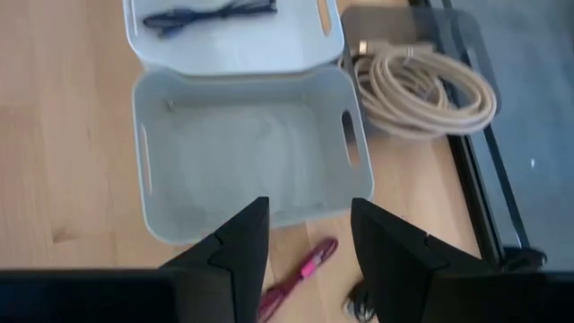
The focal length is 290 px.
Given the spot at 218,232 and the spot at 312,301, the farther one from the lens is the spot at 312,301.
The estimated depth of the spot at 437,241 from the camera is 7.2 cm.
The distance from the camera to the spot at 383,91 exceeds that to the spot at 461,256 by 25.4 cm.
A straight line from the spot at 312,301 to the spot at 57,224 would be 25.6 cm long.
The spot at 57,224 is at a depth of 25.6 cm.
